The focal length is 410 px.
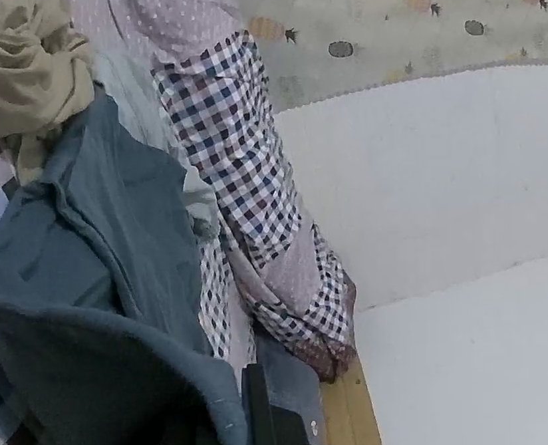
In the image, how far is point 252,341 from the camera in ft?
4.545

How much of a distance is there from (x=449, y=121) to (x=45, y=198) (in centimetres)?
164.3

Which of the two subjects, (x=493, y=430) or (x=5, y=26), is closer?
(x=5, y=26)

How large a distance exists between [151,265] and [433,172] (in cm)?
149.7

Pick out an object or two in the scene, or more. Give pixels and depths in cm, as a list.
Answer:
- blue-grey garment (106, 289): 39.2 cm
- balled beige cloth (22, 69): 26.5 cm

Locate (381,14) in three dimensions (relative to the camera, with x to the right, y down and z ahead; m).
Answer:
(0.420, -0.793, 1.379)

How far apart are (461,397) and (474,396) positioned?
6.0 centimetres

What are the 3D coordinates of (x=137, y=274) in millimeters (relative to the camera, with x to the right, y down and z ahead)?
(-160, 60, 462)

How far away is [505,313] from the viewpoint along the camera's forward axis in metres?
1.768

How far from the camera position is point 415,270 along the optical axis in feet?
6.440

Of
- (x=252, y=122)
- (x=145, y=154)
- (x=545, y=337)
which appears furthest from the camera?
(x=545, y=337)

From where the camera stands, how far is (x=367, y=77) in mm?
1496

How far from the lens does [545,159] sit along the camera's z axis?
5.622 ft

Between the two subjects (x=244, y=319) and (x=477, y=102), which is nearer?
(x=244, y=319)

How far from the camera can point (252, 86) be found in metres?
1.119

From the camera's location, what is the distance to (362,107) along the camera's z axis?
1.553m

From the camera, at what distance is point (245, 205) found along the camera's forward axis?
1.137 m

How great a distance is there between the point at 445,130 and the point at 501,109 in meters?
0.308
